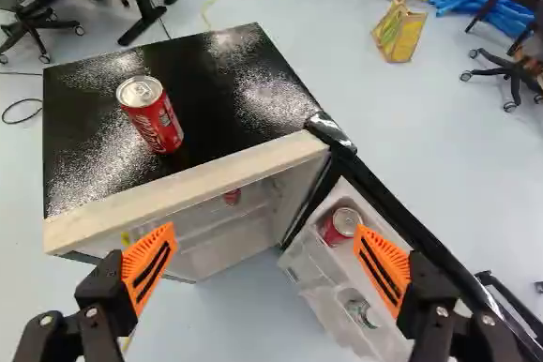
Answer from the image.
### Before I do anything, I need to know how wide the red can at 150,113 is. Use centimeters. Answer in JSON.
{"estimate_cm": 6}

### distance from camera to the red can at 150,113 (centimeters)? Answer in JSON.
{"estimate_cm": 29}

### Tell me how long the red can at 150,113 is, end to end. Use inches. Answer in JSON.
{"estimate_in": 4}

